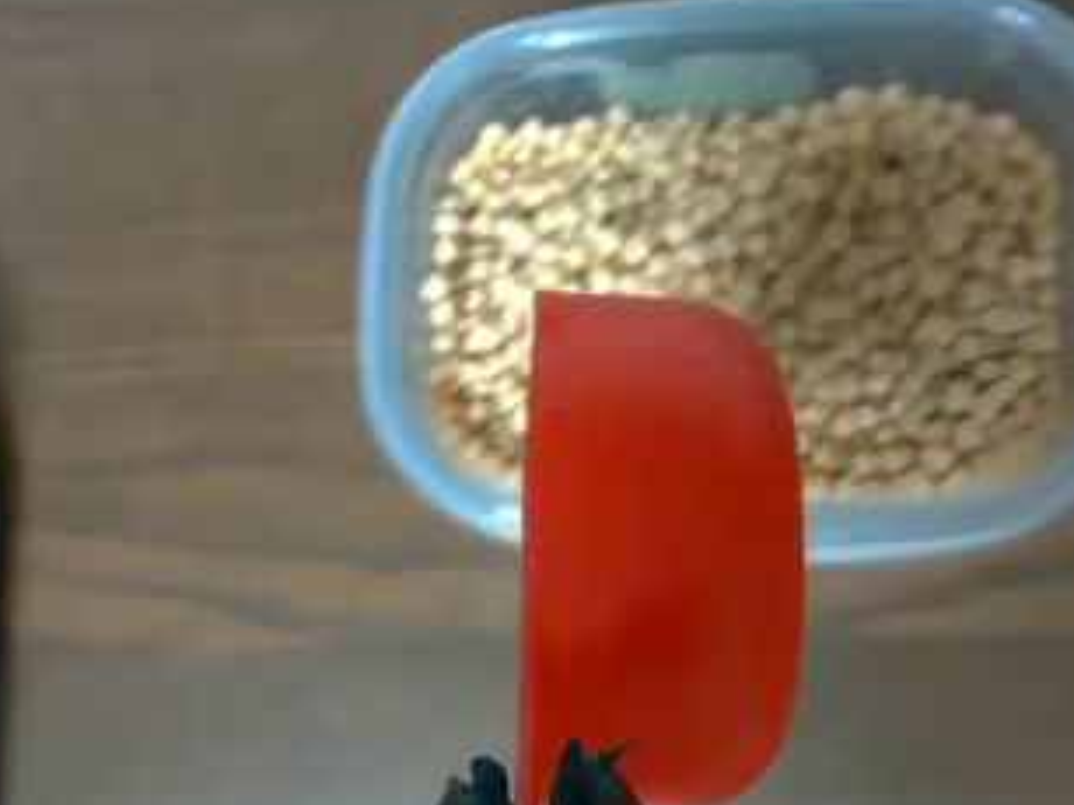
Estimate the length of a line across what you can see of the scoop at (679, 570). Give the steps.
Physical span ≈ 2.7 cm
Opposite edges: (521, 567), (801, 574)
Apparent span = √((801 − 521)² + (574 − 567)²) = 280 px
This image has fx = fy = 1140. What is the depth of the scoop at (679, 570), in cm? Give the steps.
Distance from the camera = focal length × physical span ÷ apparent span = 1140 × 2.7 ÷ 280 = 11.0 cm
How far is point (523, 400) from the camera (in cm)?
25.5
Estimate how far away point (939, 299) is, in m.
0.25
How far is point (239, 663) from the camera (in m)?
0.32
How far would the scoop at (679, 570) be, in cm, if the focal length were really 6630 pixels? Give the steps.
Distance from the camera = focal length × physical span ÷ apparent span = 6630 × 2.7 ÷ 280 = 63.9 cm
